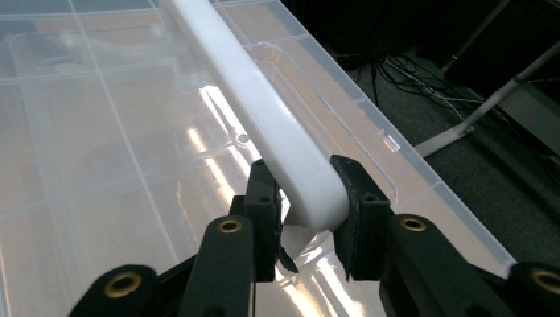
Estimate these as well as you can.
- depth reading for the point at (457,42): 1.7 m.
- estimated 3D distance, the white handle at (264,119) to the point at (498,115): 2.1 m.
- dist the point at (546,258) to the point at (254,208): 1.7 m.
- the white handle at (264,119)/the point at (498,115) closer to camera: The white handle at (264,119).
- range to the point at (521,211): 1.3 m.
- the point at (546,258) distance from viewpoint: 1.2 m.
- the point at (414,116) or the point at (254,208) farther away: The point at (414,116).
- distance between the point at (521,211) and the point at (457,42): 1.0 m.
